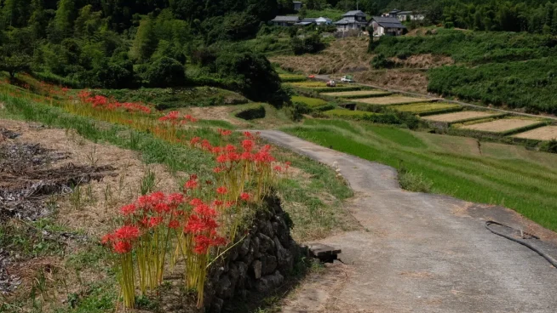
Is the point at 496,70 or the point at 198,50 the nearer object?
the point at 198,50

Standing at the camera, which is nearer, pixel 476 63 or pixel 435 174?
pixel 435 174

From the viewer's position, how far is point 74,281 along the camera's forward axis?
551 centimetres

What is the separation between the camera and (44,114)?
13222 millimetres

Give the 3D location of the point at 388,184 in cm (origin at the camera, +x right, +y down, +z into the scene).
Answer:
(352, 91, 1690)

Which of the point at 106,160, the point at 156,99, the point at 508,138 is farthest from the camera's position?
the point at 508,138

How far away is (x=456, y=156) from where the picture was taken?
30.1 meters

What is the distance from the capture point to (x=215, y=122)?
28.7 m

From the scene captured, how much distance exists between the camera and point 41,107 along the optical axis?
14488mm

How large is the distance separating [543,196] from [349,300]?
586 inches

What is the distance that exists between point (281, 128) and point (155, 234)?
965 inches

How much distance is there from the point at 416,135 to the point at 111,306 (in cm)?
3514

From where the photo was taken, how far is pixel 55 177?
27.1 ft

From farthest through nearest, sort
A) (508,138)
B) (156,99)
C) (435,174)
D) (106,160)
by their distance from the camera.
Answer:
1. (508,138)
2. (156,99)
3. (435,174)
4. (106,160)

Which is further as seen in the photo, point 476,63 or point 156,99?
point 476,63

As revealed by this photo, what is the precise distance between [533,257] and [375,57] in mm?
69820

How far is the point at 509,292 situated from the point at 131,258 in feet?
20.3

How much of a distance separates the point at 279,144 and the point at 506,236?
12821 mm

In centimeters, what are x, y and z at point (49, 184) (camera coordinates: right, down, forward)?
(-327, 41, 778)

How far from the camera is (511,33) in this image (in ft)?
246

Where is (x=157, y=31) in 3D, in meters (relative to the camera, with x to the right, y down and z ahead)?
(-12.94, -13.42, 57.86)

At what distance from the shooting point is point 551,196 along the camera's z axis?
19.9 metres

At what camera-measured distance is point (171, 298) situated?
17.7 feet
